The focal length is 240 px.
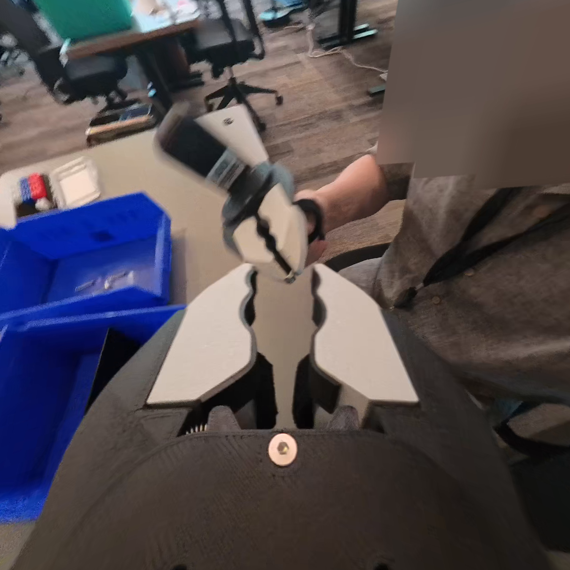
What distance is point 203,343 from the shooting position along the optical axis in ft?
0.259

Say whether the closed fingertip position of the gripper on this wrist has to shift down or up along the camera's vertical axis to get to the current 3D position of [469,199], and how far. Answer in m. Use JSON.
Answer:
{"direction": "up", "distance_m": 0.083}

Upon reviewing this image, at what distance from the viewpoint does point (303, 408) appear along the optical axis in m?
0.343

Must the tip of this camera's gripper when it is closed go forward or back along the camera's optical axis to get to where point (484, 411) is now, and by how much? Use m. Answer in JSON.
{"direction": "forward", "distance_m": 0.255}

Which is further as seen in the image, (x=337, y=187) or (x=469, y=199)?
(x=337, y=187)

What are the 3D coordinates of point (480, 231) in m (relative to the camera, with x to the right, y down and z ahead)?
(0.212, -0.058, 0.259)

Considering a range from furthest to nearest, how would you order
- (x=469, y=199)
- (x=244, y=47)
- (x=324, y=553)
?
(x=244, y=47)
(x=469, y=199)
(x=324, y=553)

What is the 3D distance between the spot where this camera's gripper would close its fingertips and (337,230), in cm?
130.8

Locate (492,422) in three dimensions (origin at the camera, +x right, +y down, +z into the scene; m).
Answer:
(0.370, 0.246, 0.427)

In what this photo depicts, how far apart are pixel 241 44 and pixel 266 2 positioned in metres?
2.945

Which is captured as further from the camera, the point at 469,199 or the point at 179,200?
the point at 179,200

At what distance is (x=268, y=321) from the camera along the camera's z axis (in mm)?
411

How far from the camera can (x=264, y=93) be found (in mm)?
2156

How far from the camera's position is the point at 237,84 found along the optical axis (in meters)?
1.882

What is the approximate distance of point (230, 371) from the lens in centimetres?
6.9

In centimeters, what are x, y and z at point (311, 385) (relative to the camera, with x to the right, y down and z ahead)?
(0.9, 3.2, 7.6)

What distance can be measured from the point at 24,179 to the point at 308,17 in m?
3.420

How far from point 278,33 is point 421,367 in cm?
395.2

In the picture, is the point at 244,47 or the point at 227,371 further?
the point at 244,47

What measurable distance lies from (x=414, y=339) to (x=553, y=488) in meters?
0.398

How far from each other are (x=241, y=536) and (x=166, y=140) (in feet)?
0.790

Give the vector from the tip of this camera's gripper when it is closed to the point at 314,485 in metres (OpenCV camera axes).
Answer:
(0.006, 0.047, -0.099)

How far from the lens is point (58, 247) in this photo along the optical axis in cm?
50.4

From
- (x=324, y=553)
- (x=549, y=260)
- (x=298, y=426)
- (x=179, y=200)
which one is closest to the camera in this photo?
(x=324, y=553)

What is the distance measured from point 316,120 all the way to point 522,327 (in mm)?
2124

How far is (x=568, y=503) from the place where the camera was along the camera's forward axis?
27.0cm

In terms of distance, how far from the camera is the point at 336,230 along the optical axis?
1.380 meters
